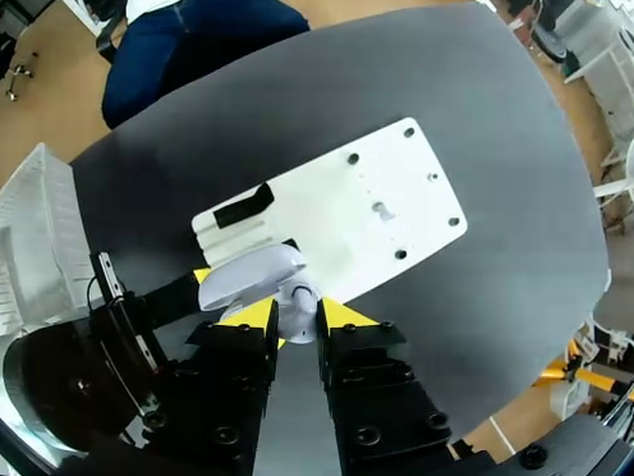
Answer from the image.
> Guess how far the surface at column 188, row 117 is from the lens.
29.6 centimeters
> In this image, which is closer: the surface at column 191, row 91 or the surface at column 96, row 79?
the surface at column 191, row 91
> Which has the larger distance to the camera, the surface at column 302, row 169 or the surface at column 152, row 22?
the surface at column 152, row 22
> the surface at column 441, row 218 further than 20 centimeters from cam
yes
> distance camera the surface at column 354, row 54
30.5 centimeters
